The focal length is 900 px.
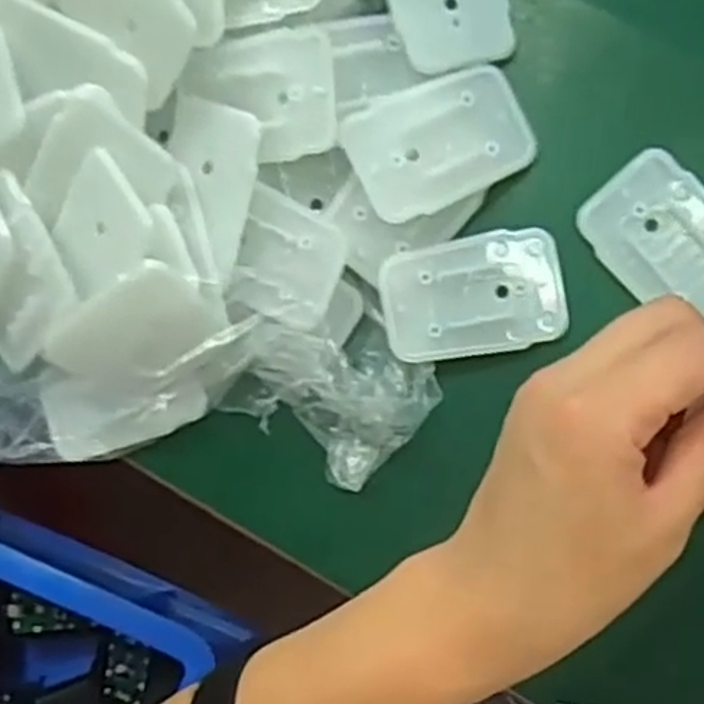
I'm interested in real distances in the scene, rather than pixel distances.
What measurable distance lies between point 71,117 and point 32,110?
18 millimetres

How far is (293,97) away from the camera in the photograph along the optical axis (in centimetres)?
36.4

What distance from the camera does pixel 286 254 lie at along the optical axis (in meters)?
0.366

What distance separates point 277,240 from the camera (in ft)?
1.205

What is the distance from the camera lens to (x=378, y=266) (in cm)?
36.8

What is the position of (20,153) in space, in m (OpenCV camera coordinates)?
(-0.120, -0.070, 0.378)

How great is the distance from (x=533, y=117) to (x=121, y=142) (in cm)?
15.2

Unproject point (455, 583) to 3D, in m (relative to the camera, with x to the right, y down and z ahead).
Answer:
(0.030, 0.068, 0.255)

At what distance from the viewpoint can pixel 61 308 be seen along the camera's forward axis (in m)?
0.368

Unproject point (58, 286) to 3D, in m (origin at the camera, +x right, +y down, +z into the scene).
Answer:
(-0.108, -0.021, 0.370)

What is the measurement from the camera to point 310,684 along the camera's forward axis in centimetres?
27.3

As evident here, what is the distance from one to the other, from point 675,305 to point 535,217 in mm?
113

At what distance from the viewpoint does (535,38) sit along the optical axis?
0.367 metres

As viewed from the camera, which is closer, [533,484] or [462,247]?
[533,484]

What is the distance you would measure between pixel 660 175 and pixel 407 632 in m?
0.202

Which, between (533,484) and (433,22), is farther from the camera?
(433,22)

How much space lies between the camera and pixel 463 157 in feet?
1.184

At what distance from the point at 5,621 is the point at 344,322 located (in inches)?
16.35

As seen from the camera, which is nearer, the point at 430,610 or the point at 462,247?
the point at 430,610

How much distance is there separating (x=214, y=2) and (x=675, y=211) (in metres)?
0.187

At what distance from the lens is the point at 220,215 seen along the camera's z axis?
37.1cm
